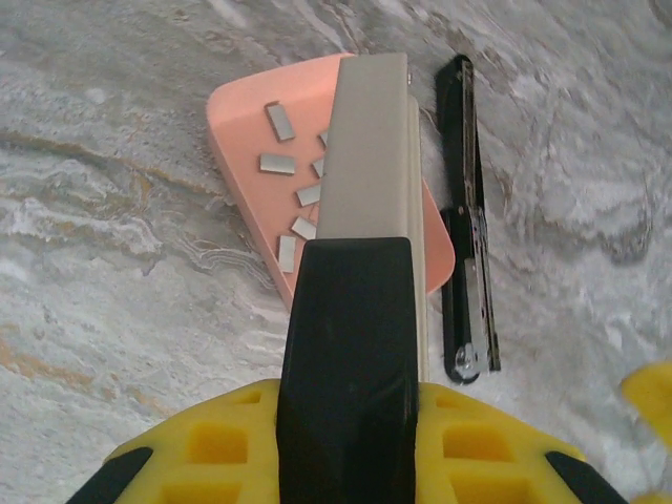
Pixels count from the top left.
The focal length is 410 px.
If I drew a straight line from the spot at (488, 379) to the spot at (72, 314), how long would it be?
[a] 0.127 metres [b] 0.205 metres [c] 0.329 metres [d] 0.529 metres
=> c
If I drew a straight line from the spot at (151, 257) to the spot at (40, 461), how long would it be?
[a] 0.197 metres [b] 0.125 metres [c] 0.080 metres
=> b
If I drew a straight line from the spot at (57, 105) to the spot at (473, 195), how long would it be?
[a] 0.480 metres [b] 0.306 metres
=> b
what is distance of the spot at (473, 195) to the camera
[a] 0.353 metres [b] 0.083 metres [c] 0.171 metres [d] 0.729 metres
=> a
